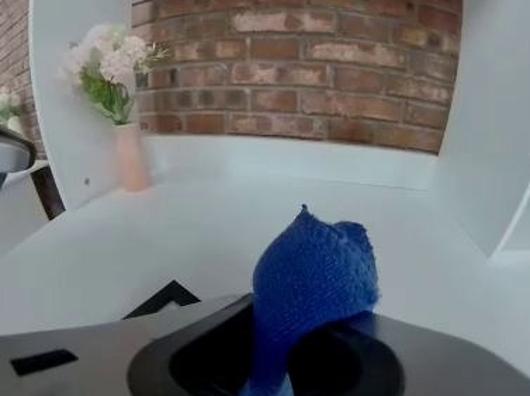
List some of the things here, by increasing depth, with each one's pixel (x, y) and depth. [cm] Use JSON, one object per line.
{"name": "white flower bouquet", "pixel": [106, 65], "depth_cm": 20.5}
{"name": "pink vase", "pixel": [134, 169], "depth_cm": 36.6}

